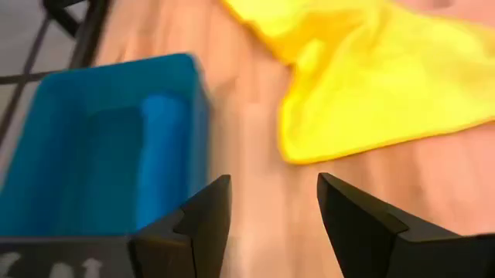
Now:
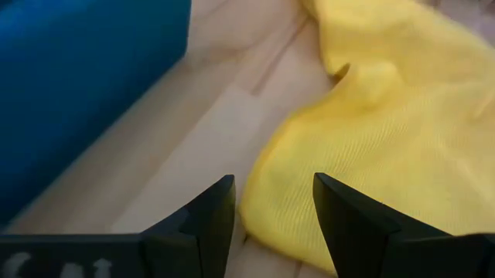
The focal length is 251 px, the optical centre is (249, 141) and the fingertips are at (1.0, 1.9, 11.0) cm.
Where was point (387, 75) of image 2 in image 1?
[316, 50]
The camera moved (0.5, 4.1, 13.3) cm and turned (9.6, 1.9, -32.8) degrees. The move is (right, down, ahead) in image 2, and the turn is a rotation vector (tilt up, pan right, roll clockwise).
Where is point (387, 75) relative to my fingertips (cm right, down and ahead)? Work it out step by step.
Match in image 1: (316, 50)
Lens distortion: small
With the camera's turn undone = (316, 50) rotated by (-9.6, -1.9, 32.8) degrees = (331, 139)
Parallax in y = 139 - 75 = 64 px
Pixels from centre = 139 - 141 = -2 px
Depth = (focal length * move down - pixels from centre * move ahead) / parallax = (251 * 4.1 - (-2) * 13.3) / 64 = (1029.1 - (-26.6)) / 64 = 1055.7 / 64 = 16.5 cm
Right of the camera = (x - centre x) * depth / focal length = (387 - 249) * 16.5 / 251 = 9.1 cm
Down from the camera = (y - centre y) * depth / focal length = (75 - 141) * 16.5 / 251 = -4.3 cm
Offset = (right, down, depth) - fingertips = (9.1, -4.3, 16.5) - (1.0, 1.9, 11.0) = (8.1, -6.2, 5.5) cm
Would closing now pinch that exact spot? no
